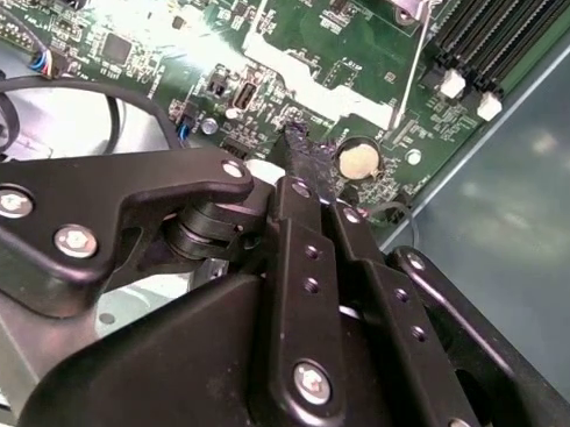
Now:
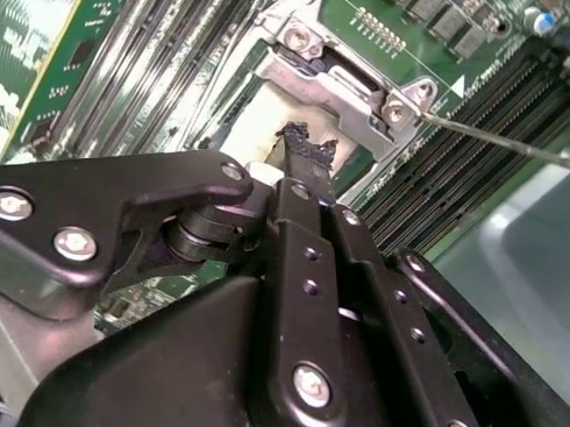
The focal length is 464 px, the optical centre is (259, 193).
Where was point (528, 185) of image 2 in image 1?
out of view
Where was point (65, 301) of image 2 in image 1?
on the gripper
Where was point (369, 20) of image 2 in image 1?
out of view
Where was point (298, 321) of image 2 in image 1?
on the gripper
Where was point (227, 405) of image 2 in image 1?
on the gripper
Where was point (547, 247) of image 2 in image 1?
out of view
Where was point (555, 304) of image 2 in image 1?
out of view
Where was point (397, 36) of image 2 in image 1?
out of view
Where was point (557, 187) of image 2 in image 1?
out of view
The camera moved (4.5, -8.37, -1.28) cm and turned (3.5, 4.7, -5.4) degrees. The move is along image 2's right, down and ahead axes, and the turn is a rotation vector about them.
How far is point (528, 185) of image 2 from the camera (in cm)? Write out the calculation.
Match in image 1: out of view, so can't triangulate
Depth ≈ 19.1 cm
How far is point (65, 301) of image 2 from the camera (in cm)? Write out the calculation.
Match in image 1: it moves with the camera, so can't triangulate
Depth ≈ 6.7 cm
